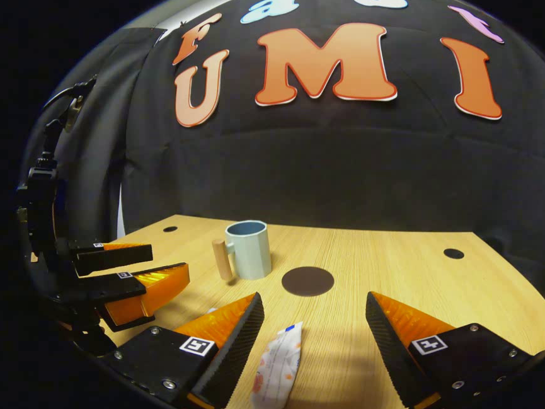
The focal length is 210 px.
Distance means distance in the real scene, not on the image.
Going straight from the point at (286,64) to the point at (346,101) covers 8.0in.
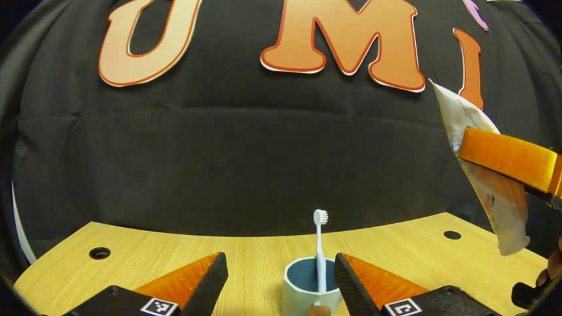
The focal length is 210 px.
Going straight from the wooden table at pixel (245,260) to the point at (268,249) covers 2.5in.
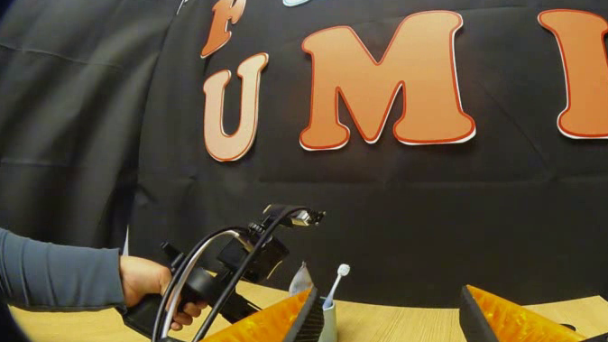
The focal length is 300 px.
Going straight from the point at (202,223) to the point at (435,296) covers 27.5in.
